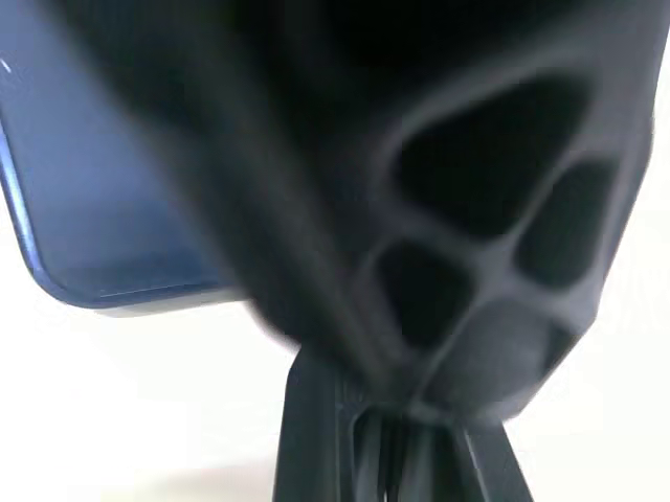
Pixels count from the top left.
Query: Judging from the image, how far is pixel (144,161) from pixel (263,39)?
(1) 0.9 cm (2) 3.4 cm (3) 6.6 cm (4) 1.8 cm
Result: (2)
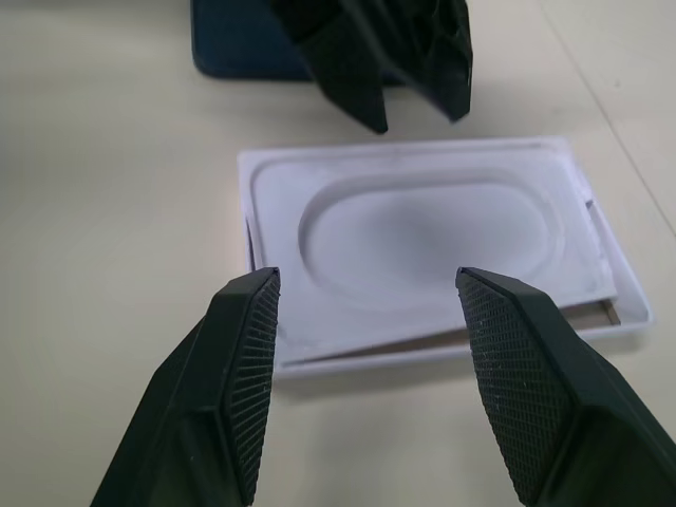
Query: Judging from the image, how far is pixel (566,476) from pixel (324,44)?
(1) 20.0 cm (2) 12.5 cm
Result: (2)
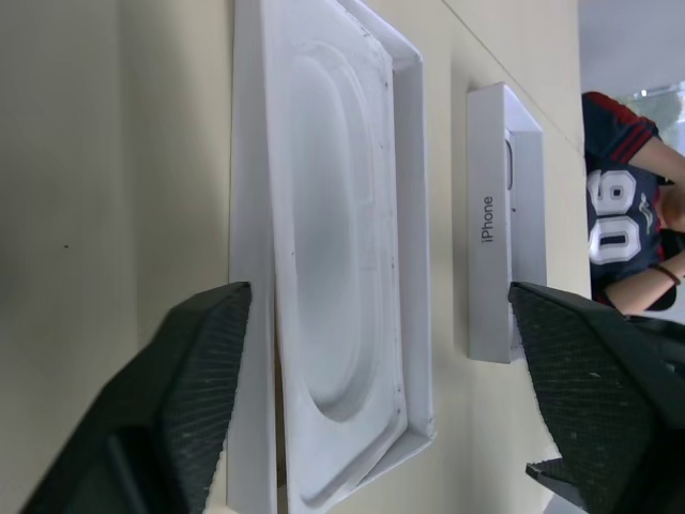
Query: Judging from the image, how far is pixel (423,167) from pixel (292,366)?
(1) 25.6 cm (2) 12.0 cm
Result: (2)
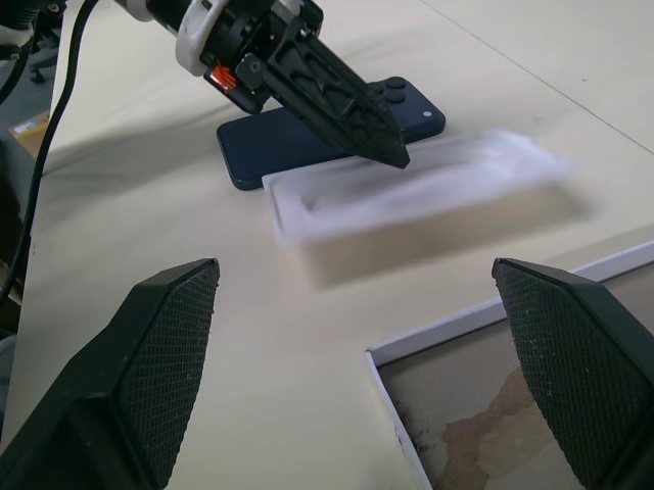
Query: Judging from the image, how far is pixel (216,194) from pixel (447,253)?
(1) 14.9 cm (2) 10.0 cm
Result: (1)
